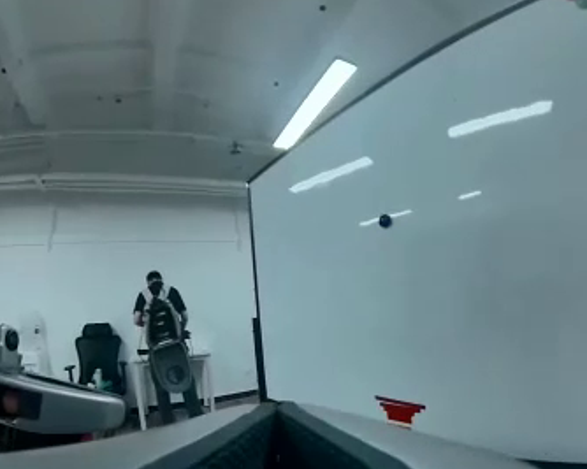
Depth to pixel column 503, row 336, please. Use m. Reply in plain English. It's roughly 0.39 m from the lens.
Let me know the depth of the magnet @ column 385, row 222. Use m. Reply in plain English. Close to 0.62 m.
Can you tell how far pixel column 83, row 308 is from the camera? Use m. Reply in plain English. Maybe 2.44 m.
How far away does pixel column 34, row 278 sit from the point where this was shot? Use m. Reply in plain English. 2.24 m or so.
